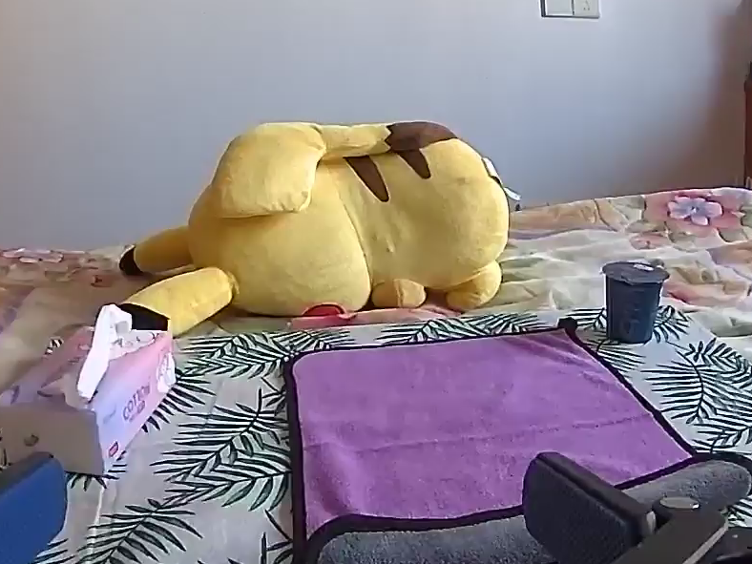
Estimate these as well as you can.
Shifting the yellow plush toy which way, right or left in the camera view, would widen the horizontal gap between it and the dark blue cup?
Left
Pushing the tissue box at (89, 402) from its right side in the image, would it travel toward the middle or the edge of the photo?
The edge
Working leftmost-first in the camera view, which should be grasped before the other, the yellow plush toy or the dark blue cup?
The yellow plush toy
